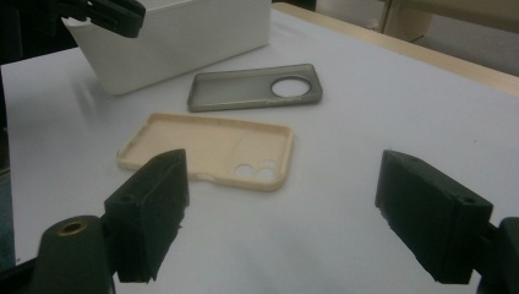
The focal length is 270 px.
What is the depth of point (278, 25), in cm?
50.4
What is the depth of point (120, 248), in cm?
6.5
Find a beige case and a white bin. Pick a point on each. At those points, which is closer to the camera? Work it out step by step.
Beige case: pixel (239, 150), depth ≈ 27.0 cm
White bin: pixel (197, 32), depth ≈ 35.6 cm
Depths: 27.0 < 35.6
Closer: beige case
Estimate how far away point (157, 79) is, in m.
0.364
